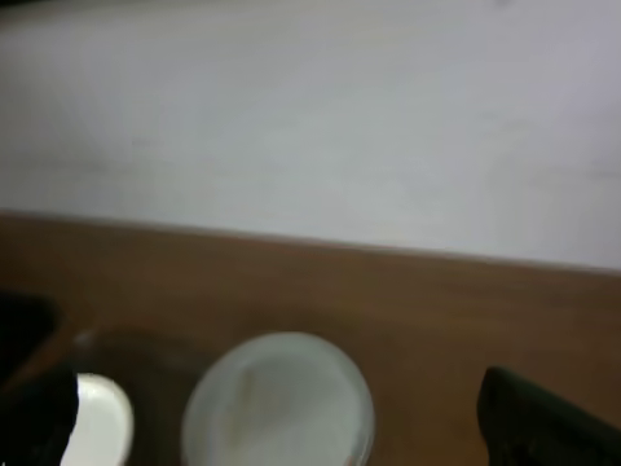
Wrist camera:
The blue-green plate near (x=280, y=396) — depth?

44.5 cm

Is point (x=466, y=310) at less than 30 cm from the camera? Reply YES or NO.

NO

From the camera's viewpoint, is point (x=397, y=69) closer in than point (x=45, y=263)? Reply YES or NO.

YES

